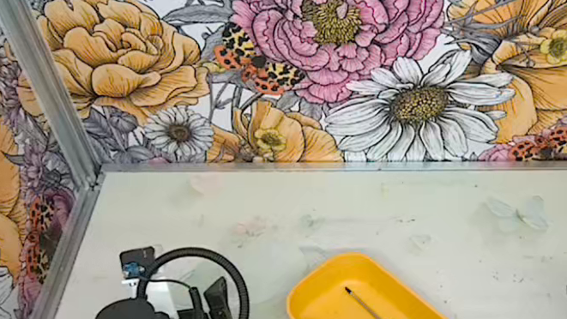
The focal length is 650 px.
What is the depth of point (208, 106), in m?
1.177
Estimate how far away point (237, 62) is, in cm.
110.5
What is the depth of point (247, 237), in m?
1.135
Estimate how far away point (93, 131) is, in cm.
121.7
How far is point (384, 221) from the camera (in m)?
1.163
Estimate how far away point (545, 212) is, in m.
1.175
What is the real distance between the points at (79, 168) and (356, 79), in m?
0.563
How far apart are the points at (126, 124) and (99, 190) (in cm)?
13.4
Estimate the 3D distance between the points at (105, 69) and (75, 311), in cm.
40.8
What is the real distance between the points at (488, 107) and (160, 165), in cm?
64.2
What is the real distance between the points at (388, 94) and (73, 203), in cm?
63.3
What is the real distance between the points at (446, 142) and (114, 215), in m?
0.623
